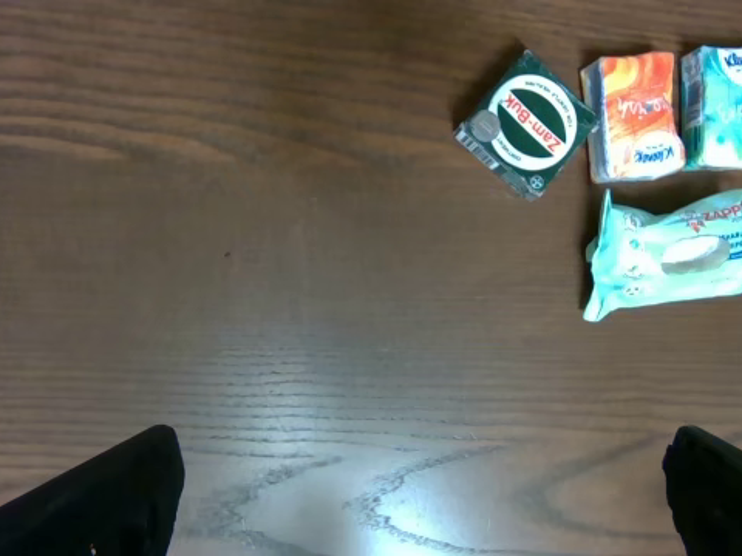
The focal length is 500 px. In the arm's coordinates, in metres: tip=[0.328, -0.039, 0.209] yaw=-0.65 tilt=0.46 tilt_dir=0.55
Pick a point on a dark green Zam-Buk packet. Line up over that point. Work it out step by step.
Dark green Zam-Buk packet: at (530, 124)
Going straight down, the gripper lands at: (355, 323)
Error right in the image ≈ 0.101 m
Error up in the image ≈ 0.121 m
Image right, in the arm's axes = (cos(yaw), sin(yaw)) = (cos(-0.65), sin(-0.65)) = (0.796, -0.605)
Image up, in the arm's axes = (-sin(yaw), cos(yaw)) = (0.605, 0.796)
Move = error right * image right + error up * image up = 0.101 * (0.796, -0.605) + 0.121 * (0.605, 0.796) = (0.154, 0.035) m
New position = tip + move = (0.328, -0.039) + (0.154, 0.035) = (0.482, -0.004) m
Distance to move = sqrt(0.154^2 + 0.035^2) = 0.158 m
Lined up to begin with (within 0.02 m)? 0.158 >= 0.02, so no
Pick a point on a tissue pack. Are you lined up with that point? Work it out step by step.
Tissue pack: at (727, 74)
Going straight down, the gripper lands at: (355, 323)
Error right in the image ≈ 0.225 m
Error up in the image ≈ 0.156 m
Image right, in the arm's axes = (cos(yaw), sin(yaw)) = (cos(-0.65), sin(-0.65)) = (0.796, -0.605)
Image up, in the arm's axes = (-sin(yaw), cos(yaw)) = (0.605, 0.796)
Move = error right * image right + error up * image up = 0.225 * (0.796, -0.605) + 0.156 * (0.605, 0.796) = (0.273, -0.012) m
New position = tip + move = (0.328, -0.039) + (0.273, -0.012) = (0.601, -0.051) m
Distance to move = sqrt(0.273^2 + (-0.012)^2) = 0.273 m
Lined up (within 0.02 m)? 0.273 >= 0.02, so no
